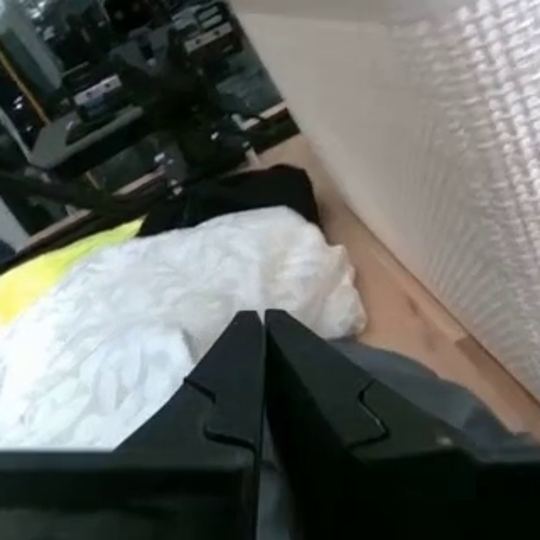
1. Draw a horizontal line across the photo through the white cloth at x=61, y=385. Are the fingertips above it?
yes
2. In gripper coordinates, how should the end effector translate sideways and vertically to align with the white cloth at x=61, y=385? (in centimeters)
left 8.8 centimeters, then down 10.7 centimeters
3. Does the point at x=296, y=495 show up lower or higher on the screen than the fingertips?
lower
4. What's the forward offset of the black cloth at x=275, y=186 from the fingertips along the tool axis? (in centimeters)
approximately 38.5 centimeters
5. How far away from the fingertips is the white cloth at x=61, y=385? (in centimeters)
approximately 18.9 centimeters
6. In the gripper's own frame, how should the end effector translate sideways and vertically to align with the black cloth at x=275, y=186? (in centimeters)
right 4.2 centimeters, then down 7.7 centimeters
